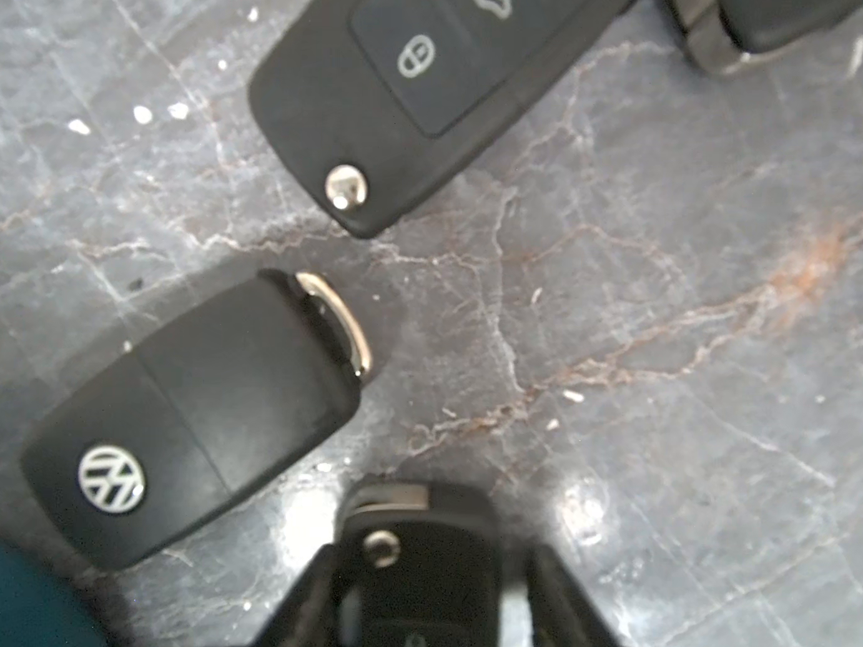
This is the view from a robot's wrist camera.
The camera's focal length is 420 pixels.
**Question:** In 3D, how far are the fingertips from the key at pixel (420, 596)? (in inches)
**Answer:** 0.6 inches

